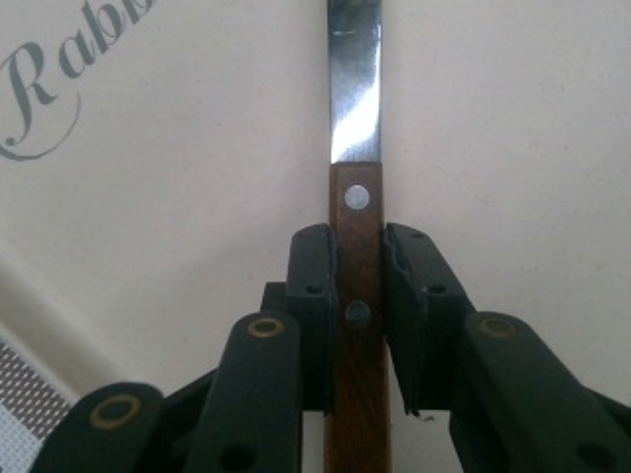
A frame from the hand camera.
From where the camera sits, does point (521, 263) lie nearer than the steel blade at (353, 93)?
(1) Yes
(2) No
(2)
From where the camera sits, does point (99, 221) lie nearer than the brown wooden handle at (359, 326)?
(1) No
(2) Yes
(1)
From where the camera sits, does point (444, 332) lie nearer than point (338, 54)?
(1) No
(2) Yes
(2)
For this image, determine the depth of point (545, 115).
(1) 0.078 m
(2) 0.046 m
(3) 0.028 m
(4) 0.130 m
(4)
